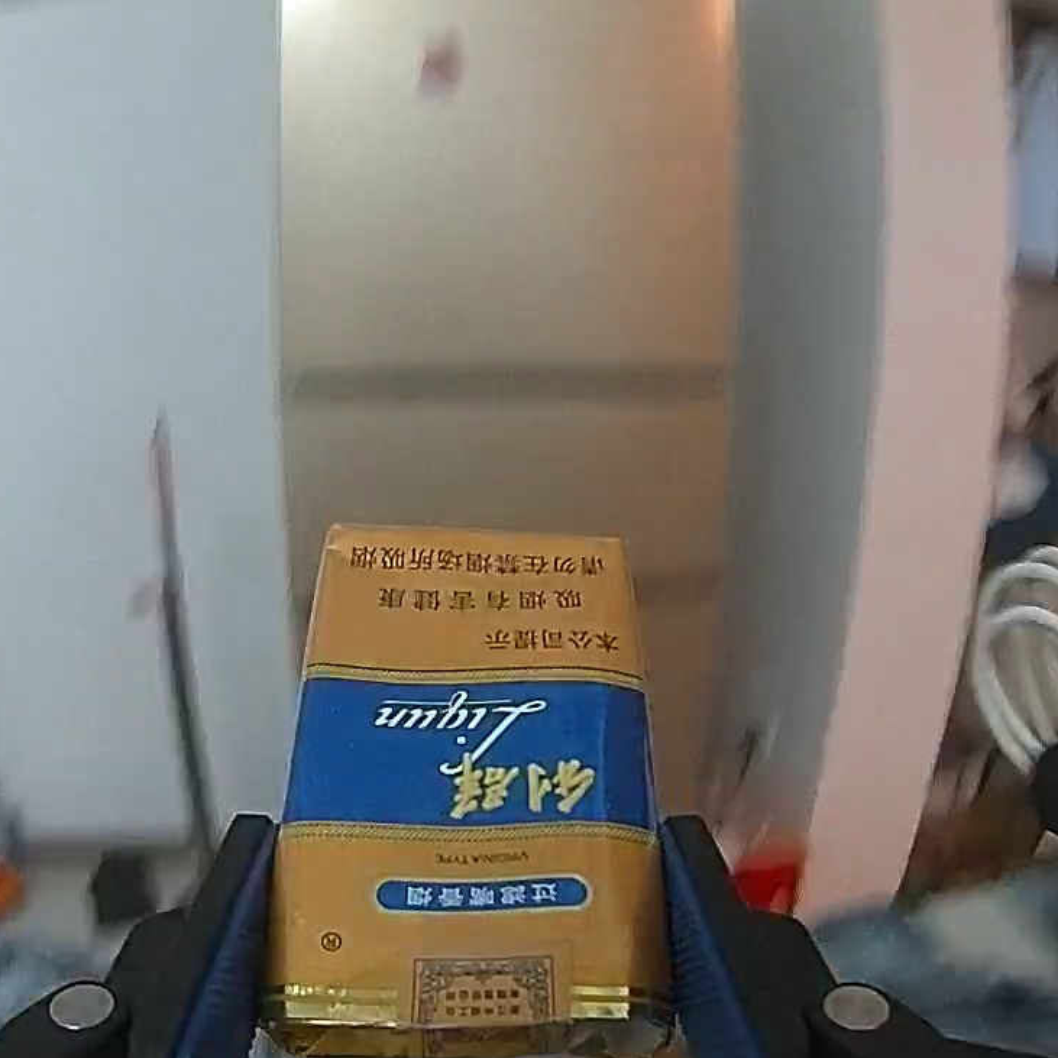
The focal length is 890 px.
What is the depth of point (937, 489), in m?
1.173
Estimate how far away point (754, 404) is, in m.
1.488
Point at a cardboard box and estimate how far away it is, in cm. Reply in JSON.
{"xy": [465, 898], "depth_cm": 10.6}
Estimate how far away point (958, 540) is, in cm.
120.7
